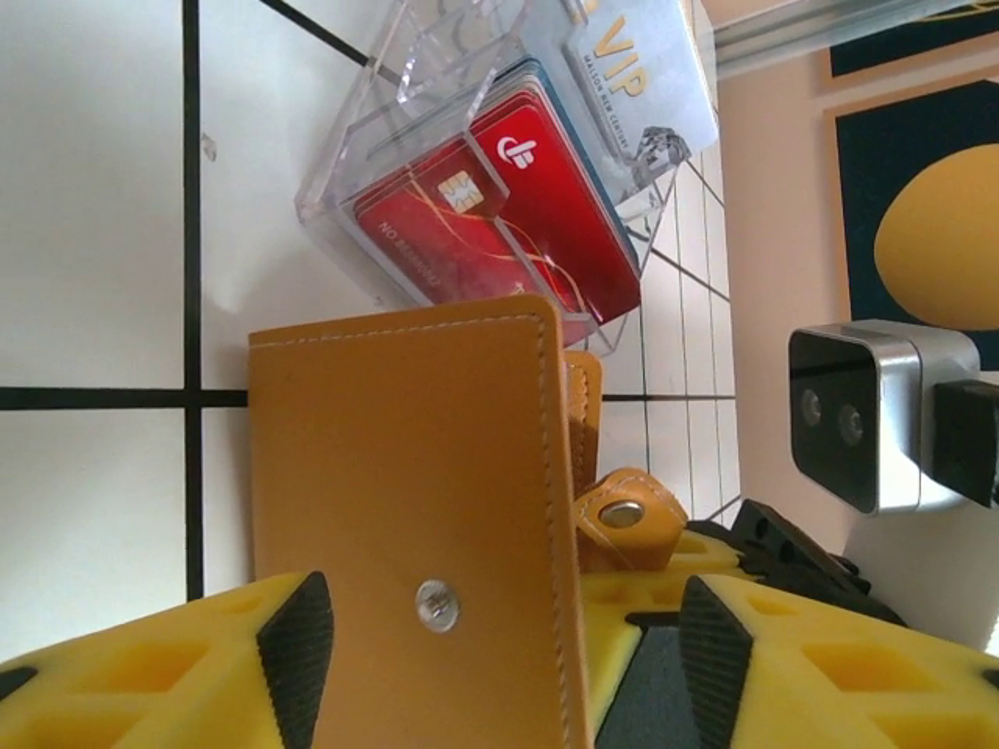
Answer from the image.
the red credit card located at 439,217 horizontal offset from tool tip (millimetres; count right as positive) ... -17
depth reading for the red credit card located at 439,217 (millimetres) ... 166
